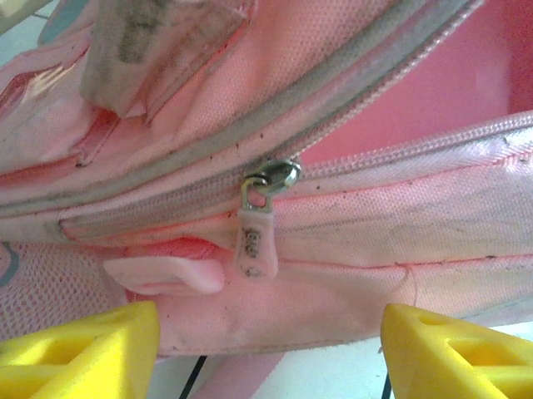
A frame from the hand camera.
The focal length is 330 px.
Q1. Is the straight-line distance from the robot's fingertips to the pink strap at 239,376 at most 2.5 inches?
A) Yes B) No
A1. B

Q2. Would the fingertips undershoot the backpack at 271,149 if the gripper advanced 0.98 inches?
A) Yes B) No
A2. B

Q3. To steer the gripper away from the backpack at 271,149, which vertical direction in the image is correct?
A) up B) down
A3. B

